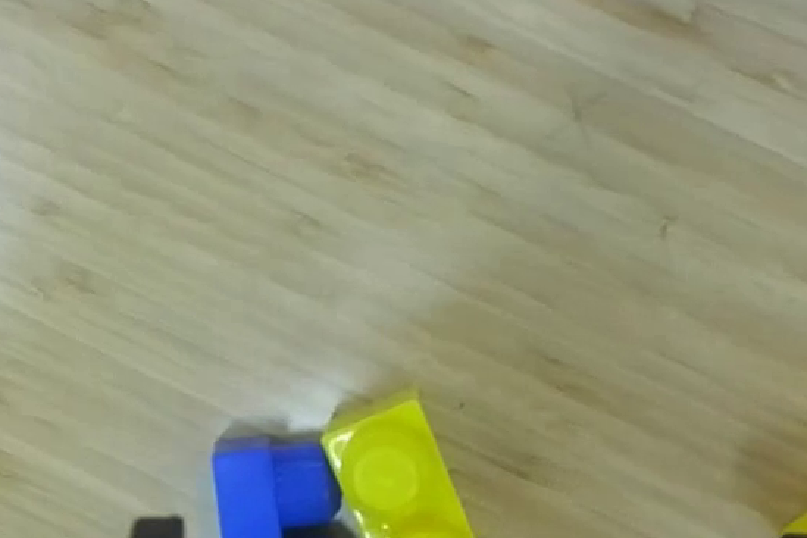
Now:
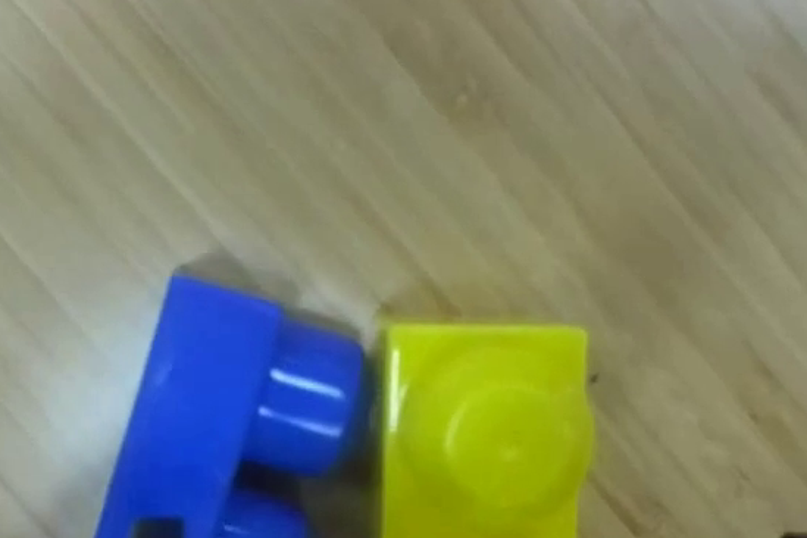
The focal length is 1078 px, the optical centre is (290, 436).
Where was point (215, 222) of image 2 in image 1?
[228, 408]
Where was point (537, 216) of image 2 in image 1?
[391, 333]
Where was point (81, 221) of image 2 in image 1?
[159, 436]
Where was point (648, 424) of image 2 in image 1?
[502, 416]
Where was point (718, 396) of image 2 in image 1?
[533, 386]
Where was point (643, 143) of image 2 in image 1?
[430, 272]
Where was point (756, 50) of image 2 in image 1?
[467, 199]
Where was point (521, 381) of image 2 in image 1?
[379, 446]
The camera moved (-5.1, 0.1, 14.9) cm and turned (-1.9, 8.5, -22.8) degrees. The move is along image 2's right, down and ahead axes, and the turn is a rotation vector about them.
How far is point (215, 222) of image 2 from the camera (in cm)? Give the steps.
In image 1: (228, 408)
Lens distortion: small
Corrected for the turn = (228, 408) rotated by (1.9, -8.5, 22.8) degrees = (92, 318)
Parallax in x = 92 - 215 = -123 px
Pixels from centre = 92 - 290 = -198 px
Depth = (focal length × move right - pixels from centre × move ahead) / parallax = (1078 × (-5.1) - (-198) × 14.9) / (-123) = (-5497.8 - (-2950.2)) / (-123) = -2547.6 / (-123) = 20.7 cm
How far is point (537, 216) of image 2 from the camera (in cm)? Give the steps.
In image 1: (391, 333)
Lens distortion: small
Corrected for the turn = (391, 333) rotated by (1.9, -8.5, 22.8) degrees = (274, 314)
Parallax in x = 274 - 537 = -263 px
Pixels from centre = 274 - 290 = -16 px
Depth = (focal length × move right - pixels from centre × move ahead) / parallax = (1078 × (-5.1) - (-16) × 14.9) / (-263) = (-5497.8 - (-238.4)) / (-263) = -5259.4 / (-263) = 20.0 cm
